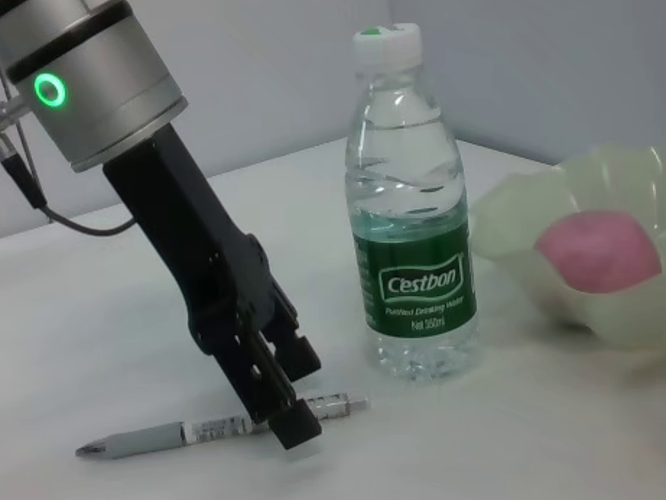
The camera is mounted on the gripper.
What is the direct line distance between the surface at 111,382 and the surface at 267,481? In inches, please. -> 6.0 inches.
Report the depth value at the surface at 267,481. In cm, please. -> 40.1 centimetres.
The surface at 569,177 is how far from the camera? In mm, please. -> 576 millimetres.
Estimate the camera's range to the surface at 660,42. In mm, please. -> 603 millimetres.
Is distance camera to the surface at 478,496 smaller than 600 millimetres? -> Yes.
